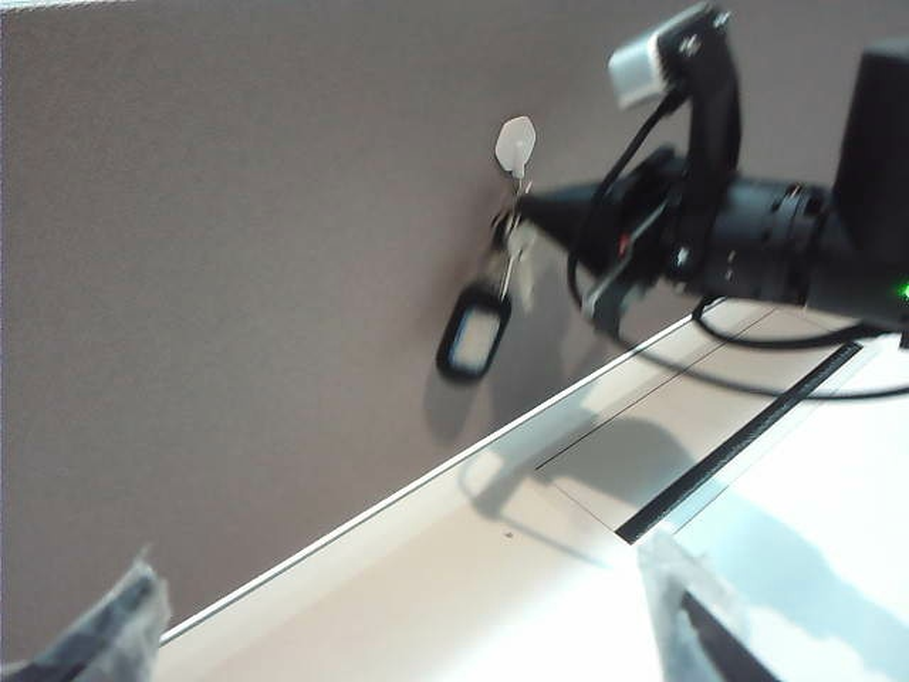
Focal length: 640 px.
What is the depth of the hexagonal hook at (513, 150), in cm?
35.3
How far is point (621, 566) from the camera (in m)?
0.434
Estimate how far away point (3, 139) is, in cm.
21.9
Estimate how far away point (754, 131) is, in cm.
55.9
